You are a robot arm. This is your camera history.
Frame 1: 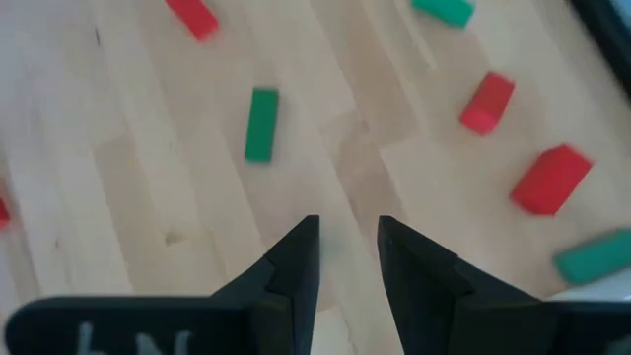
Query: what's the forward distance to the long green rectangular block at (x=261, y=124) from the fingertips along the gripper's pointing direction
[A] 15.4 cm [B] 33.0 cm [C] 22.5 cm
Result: C
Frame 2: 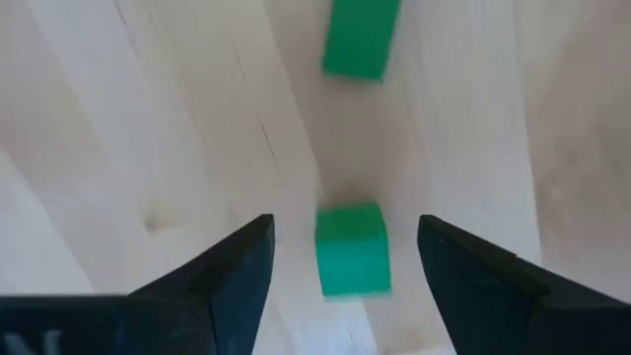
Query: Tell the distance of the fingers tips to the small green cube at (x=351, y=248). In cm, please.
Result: 1.8 cm.
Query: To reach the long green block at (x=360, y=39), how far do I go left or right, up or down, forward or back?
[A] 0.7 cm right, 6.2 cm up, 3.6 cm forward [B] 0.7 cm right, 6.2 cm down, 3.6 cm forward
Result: A
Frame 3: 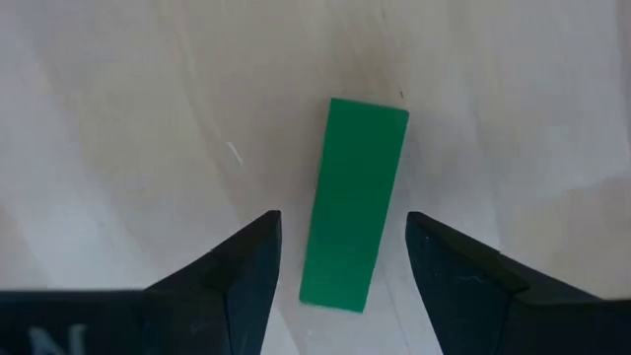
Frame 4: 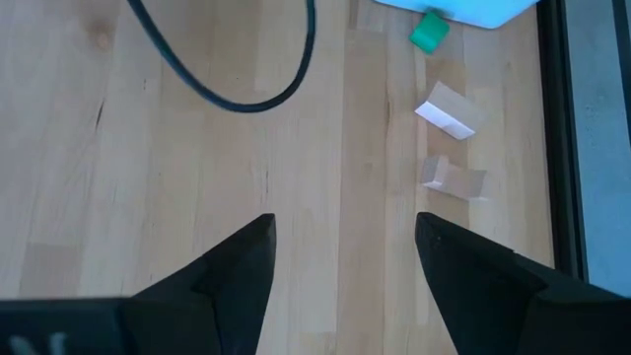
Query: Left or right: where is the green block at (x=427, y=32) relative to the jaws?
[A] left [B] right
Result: B
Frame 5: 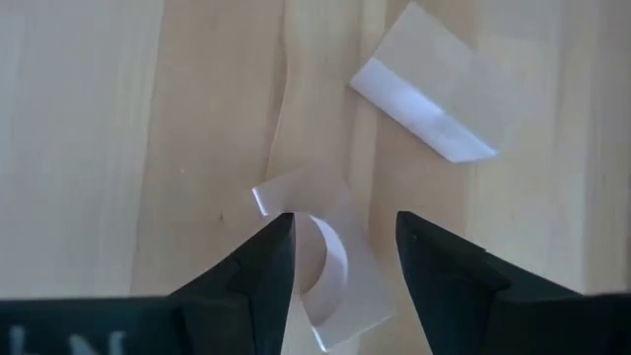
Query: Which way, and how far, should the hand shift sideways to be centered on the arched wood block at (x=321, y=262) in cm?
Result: 0.8 cm left.
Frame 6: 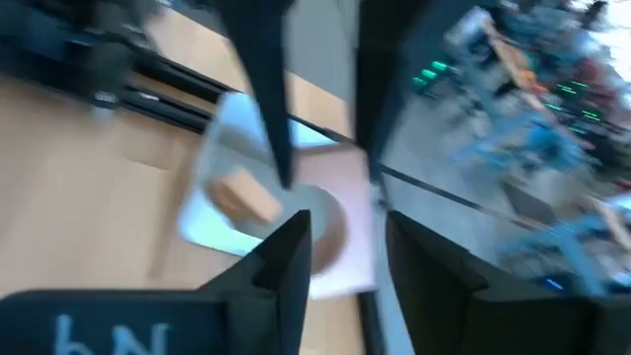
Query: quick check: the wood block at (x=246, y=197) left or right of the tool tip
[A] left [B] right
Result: A
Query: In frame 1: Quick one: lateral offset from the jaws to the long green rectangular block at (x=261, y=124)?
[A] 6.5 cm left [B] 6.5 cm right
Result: A
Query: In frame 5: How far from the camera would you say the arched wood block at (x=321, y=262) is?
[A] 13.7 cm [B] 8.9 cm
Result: A
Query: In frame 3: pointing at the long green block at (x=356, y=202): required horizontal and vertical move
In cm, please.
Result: 0.4 cm right, 0.9 cm up.
